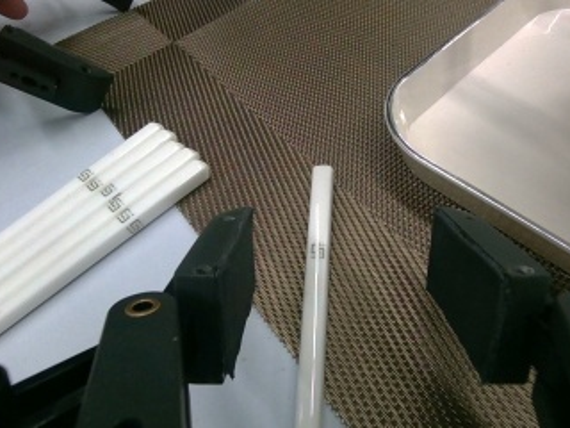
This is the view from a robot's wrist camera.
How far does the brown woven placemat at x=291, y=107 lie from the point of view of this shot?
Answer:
165 millimetres
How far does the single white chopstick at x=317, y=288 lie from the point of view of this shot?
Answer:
117 millimetres
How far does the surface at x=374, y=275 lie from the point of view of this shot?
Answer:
118 millimetres
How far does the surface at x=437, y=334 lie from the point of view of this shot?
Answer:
106 millimetres
